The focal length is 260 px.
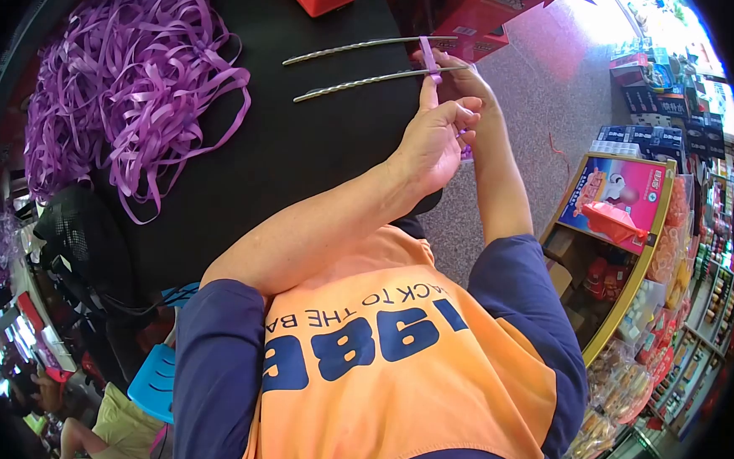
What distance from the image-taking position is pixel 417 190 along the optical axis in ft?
0.84

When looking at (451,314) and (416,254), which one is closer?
(451,314)

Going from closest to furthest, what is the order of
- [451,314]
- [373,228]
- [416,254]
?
[451,314]
[373,228]
[416,254]

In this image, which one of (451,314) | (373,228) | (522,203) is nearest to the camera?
(451,314)

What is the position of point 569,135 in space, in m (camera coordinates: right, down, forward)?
(1.326, -0.608, 1.213)

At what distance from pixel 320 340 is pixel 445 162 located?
0.22 metres

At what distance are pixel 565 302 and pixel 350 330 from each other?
153.2 centimetres

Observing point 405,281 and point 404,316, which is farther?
point 405,281

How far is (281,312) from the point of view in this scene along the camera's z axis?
0.22 metres

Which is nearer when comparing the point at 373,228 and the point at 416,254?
the point at 373,228

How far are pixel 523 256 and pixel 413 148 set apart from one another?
195 mm

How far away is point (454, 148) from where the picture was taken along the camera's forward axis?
0.909ft

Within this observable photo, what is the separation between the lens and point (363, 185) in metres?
0.25

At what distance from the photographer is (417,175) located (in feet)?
0.81

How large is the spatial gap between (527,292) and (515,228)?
13.2 cm

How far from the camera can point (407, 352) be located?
0.660ft

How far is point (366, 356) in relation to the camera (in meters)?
0.18

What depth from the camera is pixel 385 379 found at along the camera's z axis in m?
0.17

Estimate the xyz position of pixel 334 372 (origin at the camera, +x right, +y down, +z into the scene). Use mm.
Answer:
(-24, 110, 175)

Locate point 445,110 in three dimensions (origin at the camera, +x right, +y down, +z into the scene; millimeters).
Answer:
(79, -118, 230)

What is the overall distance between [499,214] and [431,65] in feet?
0.75

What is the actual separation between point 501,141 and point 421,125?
0.17 metres

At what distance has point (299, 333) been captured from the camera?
20.1 cm
